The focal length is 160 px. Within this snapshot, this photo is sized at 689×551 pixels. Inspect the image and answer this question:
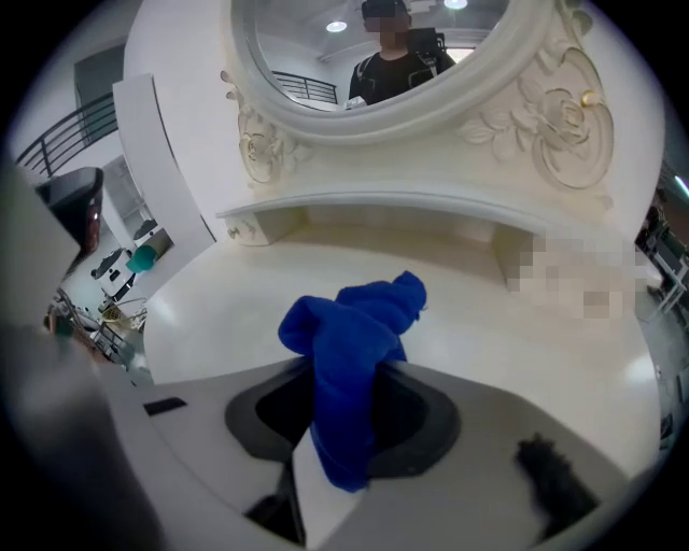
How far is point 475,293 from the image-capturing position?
0.468 feet

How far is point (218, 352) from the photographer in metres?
0.14

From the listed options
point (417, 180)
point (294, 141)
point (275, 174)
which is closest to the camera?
point (417, 180)

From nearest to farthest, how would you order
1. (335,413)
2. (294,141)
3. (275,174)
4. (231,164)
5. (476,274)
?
(335,413), (476,274), (294,141), (275,174), (231,164)

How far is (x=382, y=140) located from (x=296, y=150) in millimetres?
168

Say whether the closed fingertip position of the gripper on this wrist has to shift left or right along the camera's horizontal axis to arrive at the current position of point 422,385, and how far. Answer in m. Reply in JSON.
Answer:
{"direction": "right", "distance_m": 0.042}

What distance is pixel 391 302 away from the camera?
0.10 meters

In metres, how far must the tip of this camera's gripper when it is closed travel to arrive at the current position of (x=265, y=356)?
0.08

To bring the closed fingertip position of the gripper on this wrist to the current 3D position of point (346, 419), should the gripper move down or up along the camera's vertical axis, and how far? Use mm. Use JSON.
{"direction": "down", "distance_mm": 28}

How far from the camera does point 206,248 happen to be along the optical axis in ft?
3.00

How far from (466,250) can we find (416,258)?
7.7 cm

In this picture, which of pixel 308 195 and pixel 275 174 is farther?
pixel 275 174

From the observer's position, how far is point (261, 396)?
0.174 feet

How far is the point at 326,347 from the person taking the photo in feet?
0.28

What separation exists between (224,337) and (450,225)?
339 mm

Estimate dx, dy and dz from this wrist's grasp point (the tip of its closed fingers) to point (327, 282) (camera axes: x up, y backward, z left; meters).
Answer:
(0.047, -0.090, 0.016)

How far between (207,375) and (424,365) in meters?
0.21

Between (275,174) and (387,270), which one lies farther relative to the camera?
(275,174)

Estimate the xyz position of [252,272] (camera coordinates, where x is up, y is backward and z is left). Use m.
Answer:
(0.008, -0.249, 0.157)

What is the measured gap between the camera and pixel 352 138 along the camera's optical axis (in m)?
0.19

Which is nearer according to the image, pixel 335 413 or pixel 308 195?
pixel 335 413

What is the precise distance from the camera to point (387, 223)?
0.876 feet

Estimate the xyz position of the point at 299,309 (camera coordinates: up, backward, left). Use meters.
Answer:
(-0.020, -0.098, 0.029)

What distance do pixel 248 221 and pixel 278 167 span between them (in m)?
0.14

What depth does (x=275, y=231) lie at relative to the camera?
30.7 centimetres

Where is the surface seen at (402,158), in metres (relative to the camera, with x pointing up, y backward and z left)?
(0.163, -0.187, -0.076)

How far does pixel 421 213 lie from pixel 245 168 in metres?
0.42
